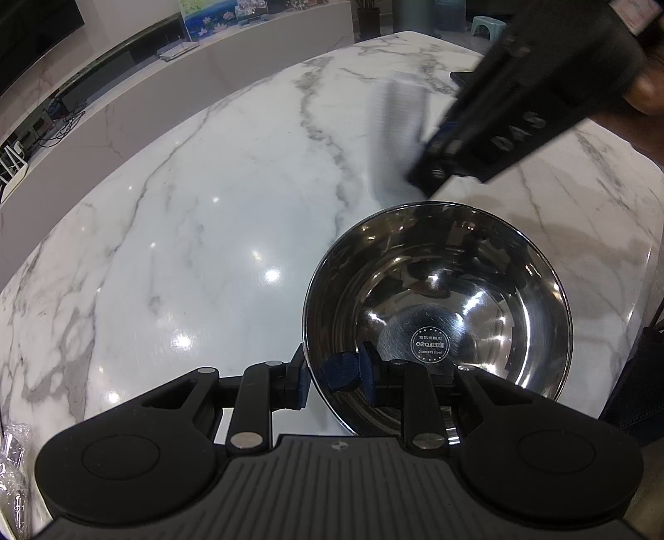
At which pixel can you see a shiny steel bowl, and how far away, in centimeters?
(439, 307), 16.8 centimeters

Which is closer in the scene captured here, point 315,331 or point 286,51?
point 315,331

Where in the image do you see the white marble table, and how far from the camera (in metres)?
[207, 232], 0.262 metres

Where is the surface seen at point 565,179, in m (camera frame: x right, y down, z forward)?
(0.242, -0.104, 0.254)

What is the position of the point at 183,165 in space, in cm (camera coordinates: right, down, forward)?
(-18.5, -13.4, 32.2)

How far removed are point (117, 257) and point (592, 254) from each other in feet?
1.52

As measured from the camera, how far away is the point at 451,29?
1.51 m

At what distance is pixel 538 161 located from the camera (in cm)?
26.8

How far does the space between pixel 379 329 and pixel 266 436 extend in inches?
4.26

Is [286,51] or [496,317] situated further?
[286,51]

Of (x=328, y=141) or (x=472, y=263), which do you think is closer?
(x=472, y=263)

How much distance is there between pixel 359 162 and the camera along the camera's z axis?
283 millimetres

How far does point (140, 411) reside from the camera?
0.06 metres

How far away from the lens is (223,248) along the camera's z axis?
0.25 m

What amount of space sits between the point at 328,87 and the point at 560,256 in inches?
13.99

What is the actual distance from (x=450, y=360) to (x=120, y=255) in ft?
1.03

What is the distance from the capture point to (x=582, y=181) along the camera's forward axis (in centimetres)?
25.1

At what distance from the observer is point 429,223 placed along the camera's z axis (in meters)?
0.15

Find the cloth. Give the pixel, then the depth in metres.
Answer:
[400,137], 0.135 metres

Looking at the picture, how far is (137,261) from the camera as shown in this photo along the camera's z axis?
0.845 ft
